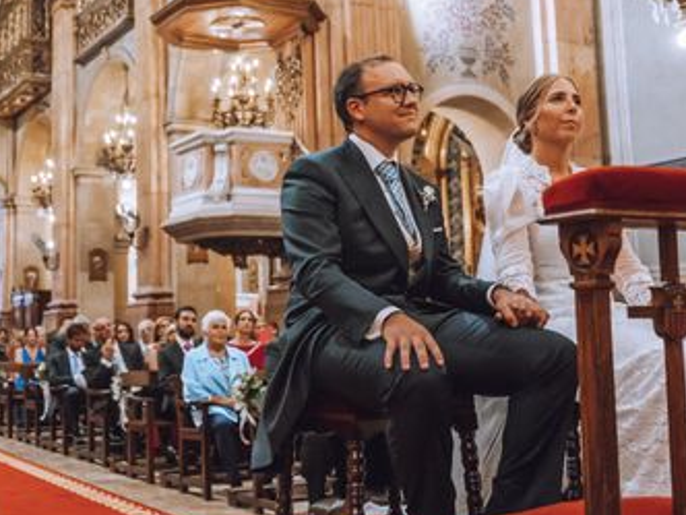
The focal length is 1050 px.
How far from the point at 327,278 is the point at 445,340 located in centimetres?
36

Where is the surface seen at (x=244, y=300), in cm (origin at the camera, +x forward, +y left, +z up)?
(1149, 108, -47)

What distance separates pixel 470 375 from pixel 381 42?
6366 millimetres

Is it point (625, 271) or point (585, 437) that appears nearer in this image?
point (585, 437)

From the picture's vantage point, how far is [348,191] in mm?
2967

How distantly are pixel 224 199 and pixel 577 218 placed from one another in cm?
590

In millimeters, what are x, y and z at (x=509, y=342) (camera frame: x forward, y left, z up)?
(2780, -432, -219)

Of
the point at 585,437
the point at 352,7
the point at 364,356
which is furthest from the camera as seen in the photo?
the point at 352,7

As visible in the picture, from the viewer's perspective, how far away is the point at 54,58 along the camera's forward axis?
15493 mm

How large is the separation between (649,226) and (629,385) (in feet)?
3.37

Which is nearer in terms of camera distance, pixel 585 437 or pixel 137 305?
pixel 585 437

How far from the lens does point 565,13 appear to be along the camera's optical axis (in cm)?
990

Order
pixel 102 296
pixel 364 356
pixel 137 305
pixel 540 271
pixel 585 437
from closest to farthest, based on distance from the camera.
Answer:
pixel 585 437
pixel 364 356
pixel 540 271
pixel 137 305
pixel 102 296

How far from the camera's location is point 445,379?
8.70ft

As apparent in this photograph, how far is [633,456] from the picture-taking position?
314 cm

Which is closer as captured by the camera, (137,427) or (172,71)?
(137,427)

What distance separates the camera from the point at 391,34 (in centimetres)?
890

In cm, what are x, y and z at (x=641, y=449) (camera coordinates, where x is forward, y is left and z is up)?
(314, -86, -56)

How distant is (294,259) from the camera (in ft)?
9.51

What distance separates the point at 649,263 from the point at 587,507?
727cm

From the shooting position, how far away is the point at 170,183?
11.4 metres

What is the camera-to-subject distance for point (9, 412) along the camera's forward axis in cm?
986

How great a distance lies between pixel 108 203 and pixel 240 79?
6117 mm
